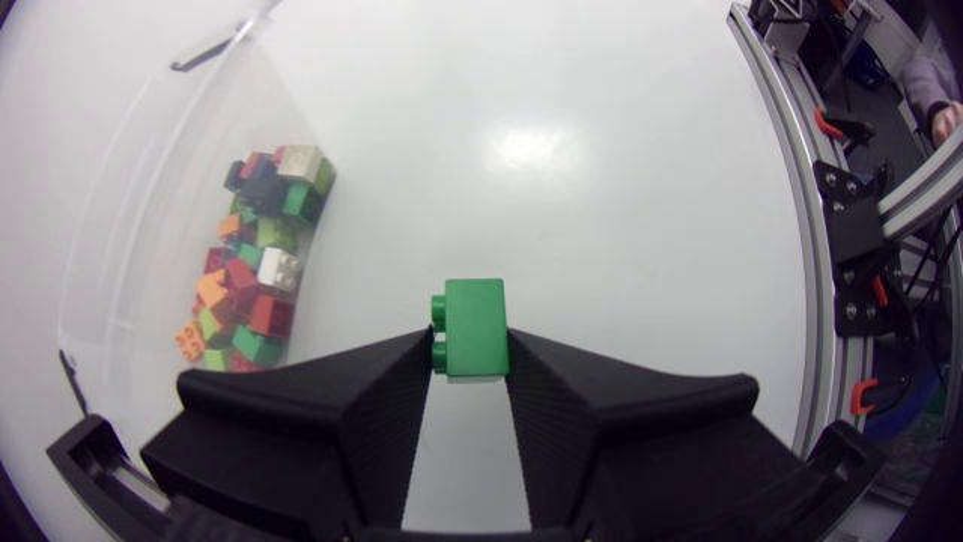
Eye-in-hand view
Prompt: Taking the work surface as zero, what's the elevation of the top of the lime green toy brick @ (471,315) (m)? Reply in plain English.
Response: The top of the lime green toy brick @ (471,315) is 0.143 meters above the work surface.

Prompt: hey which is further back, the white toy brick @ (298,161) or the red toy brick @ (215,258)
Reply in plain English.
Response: When the white toy brick @ (298,161) and the red toy brick @ (215,258) are compared by camera distance, the farther is the white toy brick.

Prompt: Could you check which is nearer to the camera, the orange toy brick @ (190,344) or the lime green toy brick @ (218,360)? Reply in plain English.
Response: Of the two, the orange toy brick @ (190,344) and the lime green toy brick @ (218,360), the one nearest the camera is the orange toy brick.

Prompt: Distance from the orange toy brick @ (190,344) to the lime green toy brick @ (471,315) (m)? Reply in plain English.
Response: The 3D distance between the lime green toy brick @ (471,315) and the orange toy brick @ (190,344) comes to 0.183 meters.

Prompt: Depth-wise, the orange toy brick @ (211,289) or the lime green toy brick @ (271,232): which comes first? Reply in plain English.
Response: Depth-wise, of the orange toy brick @ (211,289) and the lime green toy brick @ (271,232), the nearer is the orange toy brick.

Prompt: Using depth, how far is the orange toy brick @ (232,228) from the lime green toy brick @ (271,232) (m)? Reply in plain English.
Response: The 3D distance between the orange toy brick @ (232,228) and the lime green toy brick @ (271,232) comes to 0.044 meters.

